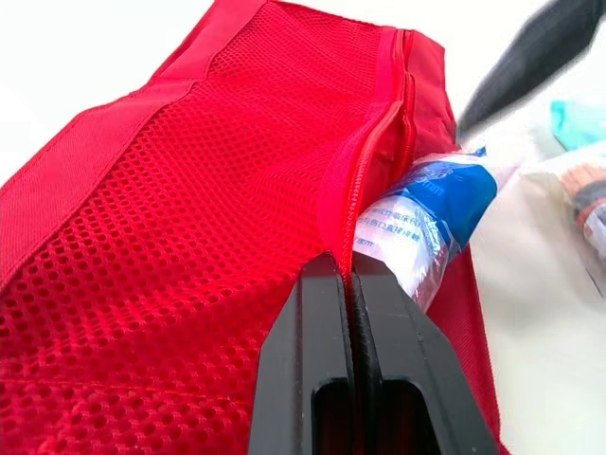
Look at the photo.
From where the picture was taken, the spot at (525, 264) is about 175 millimetres away.
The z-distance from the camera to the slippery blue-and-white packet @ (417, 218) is 126 millimetres.
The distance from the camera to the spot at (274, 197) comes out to 137 millimetres.
